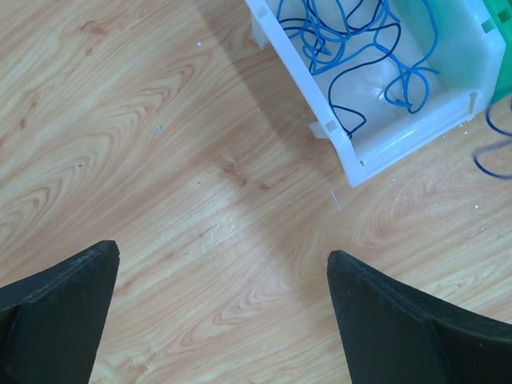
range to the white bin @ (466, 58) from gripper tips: 23.5 centimetres.
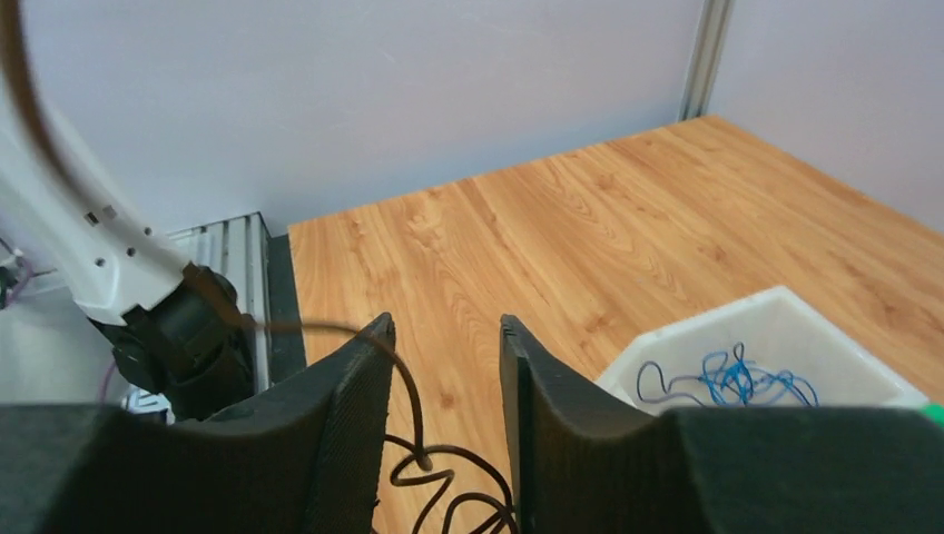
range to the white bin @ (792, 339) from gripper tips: 35.9 centimetres.
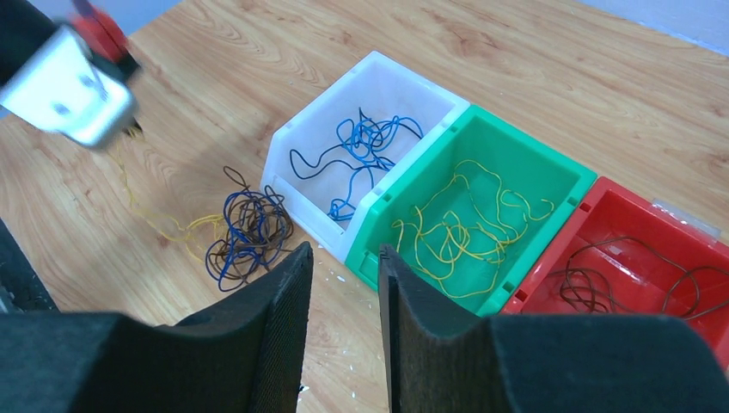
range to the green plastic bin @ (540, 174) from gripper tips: 24.4 centimetres.
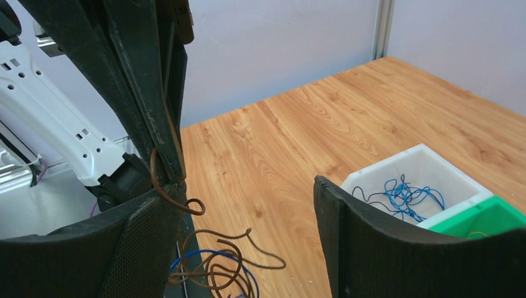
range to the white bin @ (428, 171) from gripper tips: 39.3 centimetres.
